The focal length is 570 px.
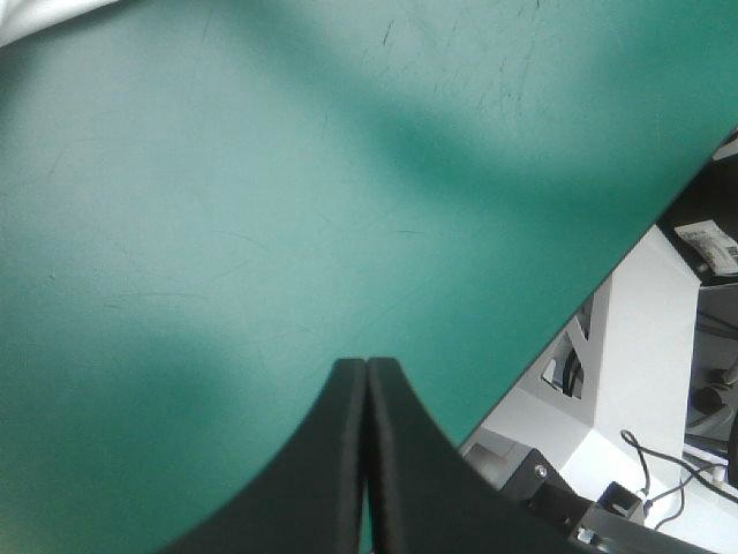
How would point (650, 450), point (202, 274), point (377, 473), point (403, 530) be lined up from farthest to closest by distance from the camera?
point (650, 450)
point (202, 274)
point (377, 473)
point (403, 530)

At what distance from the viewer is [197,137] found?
335mm

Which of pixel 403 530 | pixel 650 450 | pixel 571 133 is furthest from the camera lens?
pixel 650 450

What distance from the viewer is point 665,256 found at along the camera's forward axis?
1.942 feet

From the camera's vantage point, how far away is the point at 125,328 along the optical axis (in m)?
0.31

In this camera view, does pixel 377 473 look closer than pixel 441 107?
Yes

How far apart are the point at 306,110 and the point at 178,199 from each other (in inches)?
3.82

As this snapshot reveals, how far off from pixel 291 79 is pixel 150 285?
15.2cm

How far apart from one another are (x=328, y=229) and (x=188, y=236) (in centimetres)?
8.2

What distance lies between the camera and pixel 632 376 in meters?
0.56

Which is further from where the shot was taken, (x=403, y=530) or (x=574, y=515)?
(x=574, y=515)

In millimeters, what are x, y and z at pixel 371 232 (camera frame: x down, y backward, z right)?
(-10, -361, 5)

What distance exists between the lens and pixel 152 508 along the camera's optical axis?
298 millimetres

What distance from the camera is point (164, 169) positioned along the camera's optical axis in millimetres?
326

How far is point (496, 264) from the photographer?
15.23 inches

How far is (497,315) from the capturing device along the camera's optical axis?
38.1cm

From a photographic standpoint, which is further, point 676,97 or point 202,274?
point 676,97

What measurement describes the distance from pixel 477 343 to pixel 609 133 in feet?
0.65

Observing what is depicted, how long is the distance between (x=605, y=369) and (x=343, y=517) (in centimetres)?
54.8

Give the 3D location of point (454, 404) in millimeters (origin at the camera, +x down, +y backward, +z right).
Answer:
(99, -361, 57)

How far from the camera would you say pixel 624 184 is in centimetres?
43.3

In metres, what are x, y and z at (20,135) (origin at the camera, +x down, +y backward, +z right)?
(-0.060, -0.305, -0.182)

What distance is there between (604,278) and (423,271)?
5.67 inches
